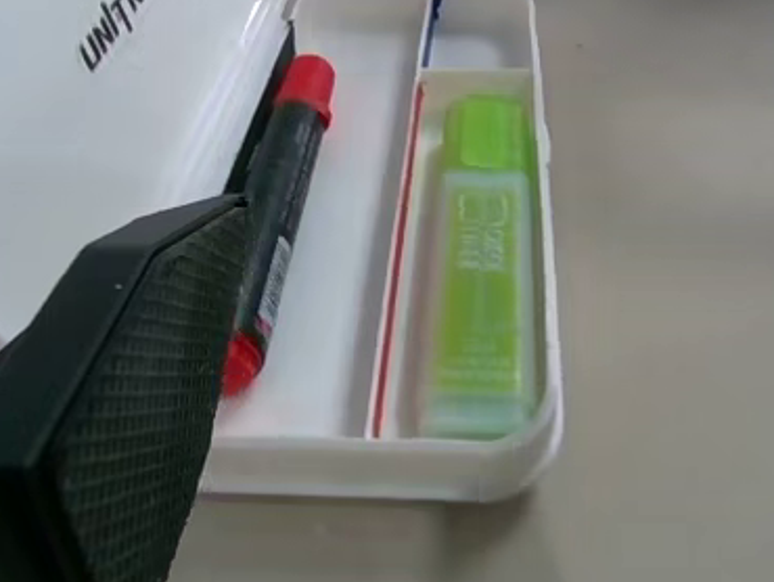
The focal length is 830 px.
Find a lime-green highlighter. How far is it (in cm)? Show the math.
Position in the image: (482, 319)
Endpoints: (434, 263), (532, 271)
Size in pixels = √((532 - 434)² + (271 - 263)²) = 98 px
Physical size ≈ 2.3 cm
Distance = focal length · physical size / size in pixels = 830 · 2.3 / 98 = 19.5 cm
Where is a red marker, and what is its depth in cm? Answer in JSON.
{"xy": [291, 143], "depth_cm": 21.8}
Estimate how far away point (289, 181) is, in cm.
20.9
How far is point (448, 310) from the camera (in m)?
0.18
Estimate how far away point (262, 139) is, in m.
0.23
